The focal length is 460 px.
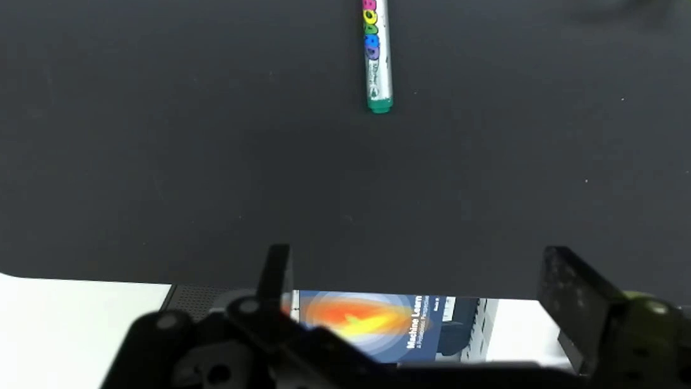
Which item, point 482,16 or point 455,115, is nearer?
point 482,16

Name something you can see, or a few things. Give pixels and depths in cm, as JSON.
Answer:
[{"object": "book", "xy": [361, 322], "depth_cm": 77.6}]

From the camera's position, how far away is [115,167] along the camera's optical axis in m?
0.384

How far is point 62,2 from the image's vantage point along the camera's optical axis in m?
0.327

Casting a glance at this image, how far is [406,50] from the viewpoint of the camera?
349 millimetres

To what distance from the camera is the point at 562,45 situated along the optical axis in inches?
13.77

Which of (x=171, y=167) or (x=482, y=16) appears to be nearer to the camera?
(x=482, y=16)

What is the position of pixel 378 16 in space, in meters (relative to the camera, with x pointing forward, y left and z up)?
(0.326, -0.023, 0.124)

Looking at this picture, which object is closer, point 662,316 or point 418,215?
point 662,316

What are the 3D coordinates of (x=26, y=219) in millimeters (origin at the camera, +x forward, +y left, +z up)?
(402, 282, -22)

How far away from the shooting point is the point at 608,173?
39.8cm

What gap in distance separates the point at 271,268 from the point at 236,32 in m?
0.255

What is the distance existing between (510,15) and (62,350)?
1.090 metres

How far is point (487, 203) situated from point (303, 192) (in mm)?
160

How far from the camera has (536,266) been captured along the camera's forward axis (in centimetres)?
44.1

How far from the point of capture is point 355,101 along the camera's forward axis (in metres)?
0.365

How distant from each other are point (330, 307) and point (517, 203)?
0.432m

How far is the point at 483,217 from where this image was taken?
1.360 feet
